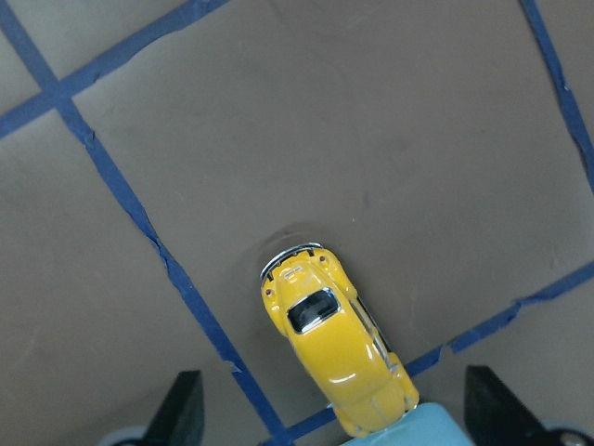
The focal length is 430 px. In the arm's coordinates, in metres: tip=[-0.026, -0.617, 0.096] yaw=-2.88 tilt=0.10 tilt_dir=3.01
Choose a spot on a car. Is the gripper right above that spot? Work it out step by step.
Car: pixel (314, 306)
Going straight down, the gripper lands at: (311, 319)
Offset right in the picture ≈ 0.002 m
Offset up in the picture ≈ 0.007 m
Picture right, in the arm's axes = (cos(yaw), sin(yaw)) = (cos(-2.88), sin(-2.88)) = (-0.966, -0.259)
Picture up, in the arm's axes = (-sin(yaw), cos(yaw)) = (0.259, -0.966)
Move = offset right · picture right + offset up · picture up = 0.002 · (-0.966, -0.259) + 0.007 · (0.259, -0.966) = (0.000, -0.007) m
Goal = tip + move = (-0.026, -0.617) + (0.000, -0.007) = (-0.026, -0.624) m
Distance to move = √(0.000² + (-0.007)²) = 0.007 m
Lined up (within 0.02 m)? 0.007 < 0.02, so yes
